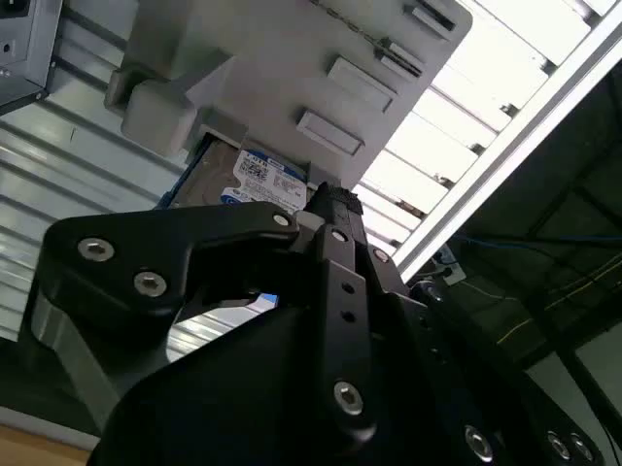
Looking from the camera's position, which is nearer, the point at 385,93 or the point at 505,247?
the point at 385,93

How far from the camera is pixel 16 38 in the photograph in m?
0.274

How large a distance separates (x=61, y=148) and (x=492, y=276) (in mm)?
1441

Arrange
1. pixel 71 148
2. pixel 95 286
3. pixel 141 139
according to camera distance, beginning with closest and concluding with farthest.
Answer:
pixel 95 286
pixel 141 139
pixel 71 148

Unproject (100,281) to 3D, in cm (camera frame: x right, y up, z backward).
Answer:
(-3.6, -0.9, -6.6)

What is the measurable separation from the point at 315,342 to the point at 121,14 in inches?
12.52

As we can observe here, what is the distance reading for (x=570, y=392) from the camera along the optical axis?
1.452m

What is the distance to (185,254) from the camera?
0.082 m

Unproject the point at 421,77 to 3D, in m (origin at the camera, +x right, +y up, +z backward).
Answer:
(0.088, 0.121, -0.301)

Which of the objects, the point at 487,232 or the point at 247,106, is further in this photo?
the point at 487,232

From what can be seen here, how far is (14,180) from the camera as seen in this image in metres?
0.367

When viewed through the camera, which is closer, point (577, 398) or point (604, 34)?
point (604, 34)

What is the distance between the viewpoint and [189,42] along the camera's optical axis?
0.959ft

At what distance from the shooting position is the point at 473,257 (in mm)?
1392

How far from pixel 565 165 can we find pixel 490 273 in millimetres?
451

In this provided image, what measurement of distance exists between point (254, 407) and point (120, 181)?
35.6cm

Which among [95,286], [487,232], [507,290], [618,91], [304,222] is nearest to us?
[95,286]

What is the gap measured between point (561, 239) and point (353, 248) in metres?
1.239

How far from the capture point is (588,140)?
45.23 inches

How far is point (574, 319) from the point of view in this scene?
1.527 meters

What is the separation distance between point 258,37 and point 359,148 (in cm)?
11.6

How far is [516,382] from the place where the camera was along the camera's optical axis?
9.3cm

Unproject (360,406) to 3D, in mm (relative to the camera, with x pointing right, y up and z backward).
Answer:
(8, -29, -63)
